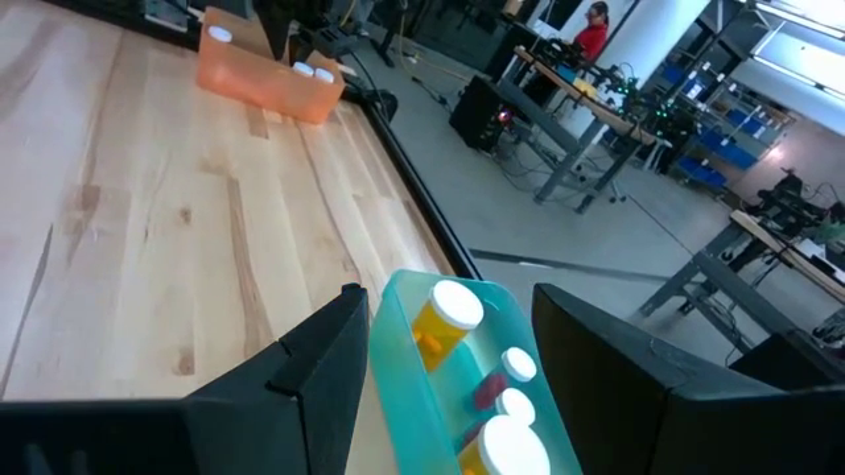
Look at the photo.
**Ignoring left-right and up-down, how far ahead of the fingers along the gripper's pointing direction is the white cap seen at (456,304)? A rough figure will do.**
Around 20 cm to go.

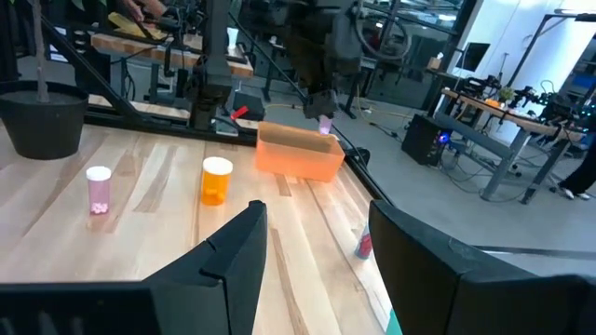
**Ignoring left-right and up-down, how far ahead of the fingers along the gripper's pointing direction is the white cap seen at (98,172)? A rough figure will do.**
Around 26 cm to go.

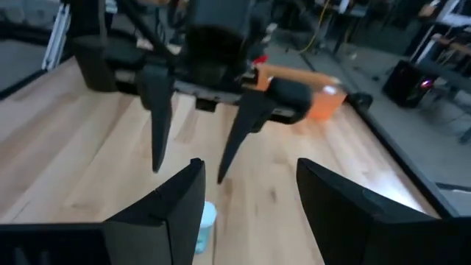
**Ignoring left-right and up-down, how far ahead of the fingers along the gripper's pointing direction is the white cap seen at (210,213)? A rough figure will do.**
Around 9 cm to go.

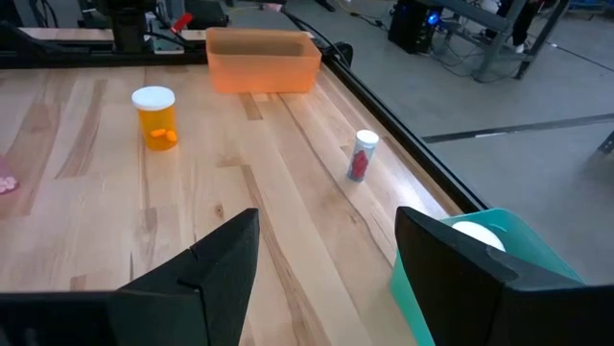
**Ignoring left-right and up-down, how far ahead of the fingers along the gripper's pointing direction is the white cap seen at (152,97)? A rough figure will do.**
Around 27 cm to go.

